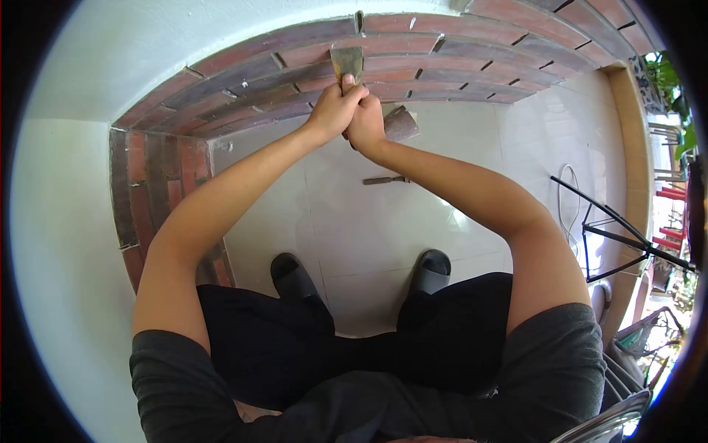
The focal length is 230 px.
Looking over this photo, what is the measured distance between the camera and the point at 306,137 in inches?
11.78

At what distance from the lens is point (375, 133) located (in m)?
0.338

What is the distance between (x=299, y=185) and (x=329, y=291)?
325mm

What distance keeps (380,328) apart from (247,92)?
70.1cm

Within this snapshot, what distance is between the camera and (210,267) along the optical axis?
519mm

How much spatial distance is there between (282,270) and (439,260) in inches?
18.12

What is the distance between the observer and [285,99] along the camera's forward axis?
0.450 metres

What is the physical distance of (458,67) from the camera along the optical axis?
0.345 metres

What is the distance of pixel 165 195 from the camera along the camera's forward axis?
0.413m

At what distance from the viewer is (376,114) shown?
1.117 ft

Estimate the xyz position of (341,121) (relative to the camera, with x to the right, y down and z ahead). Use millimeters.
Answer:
(-24, -134, 312)

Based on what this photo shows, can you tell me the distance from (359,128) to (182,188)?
1.689 feet

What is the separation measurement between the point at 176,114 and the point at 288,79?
0.869 feet

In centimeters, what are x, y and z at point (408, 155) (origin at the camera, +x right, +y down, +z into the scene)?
(7.5, -8.6, 32.3)

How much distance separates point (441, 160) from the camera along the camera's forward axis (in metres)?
0.307

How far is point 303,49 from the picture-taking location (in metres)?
0.264

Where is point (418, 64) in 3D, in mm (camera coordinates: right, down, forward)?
(114, -280, 348)
